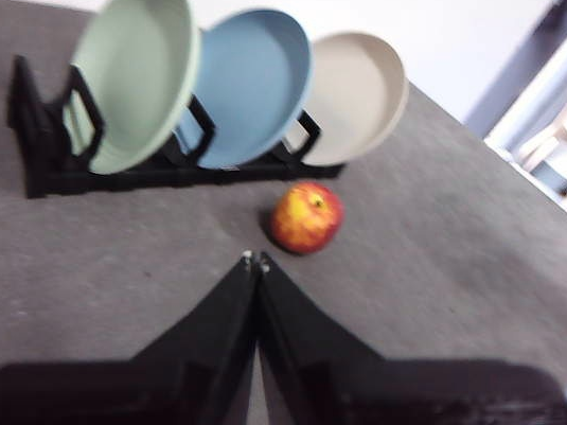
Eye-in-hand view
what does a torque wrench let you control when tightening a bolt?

How much torque is applied

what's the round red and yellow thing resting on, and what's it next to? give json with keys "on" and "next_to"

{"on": "grey countertop", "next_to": "black dish rack"}

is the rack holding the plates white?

No, the rack is black.

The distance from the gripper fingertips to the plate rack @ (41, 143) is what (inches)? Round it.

13

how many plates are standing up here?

There are three plates standing up.

